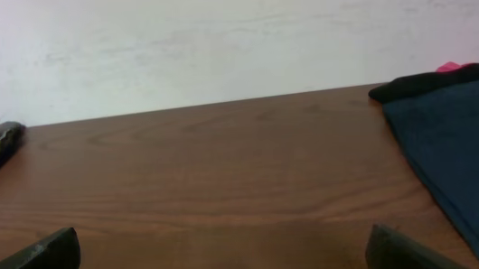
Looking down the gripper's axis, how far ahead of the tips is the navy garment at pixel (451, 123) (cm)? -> I'd say 28 cm.
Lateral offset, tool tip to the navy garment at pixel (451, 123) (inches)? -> Approximately 12 in to the right.
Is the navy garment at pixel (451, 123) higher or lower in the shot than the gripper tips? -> The navy garment at pixel (451, 123) is higher in the shot.
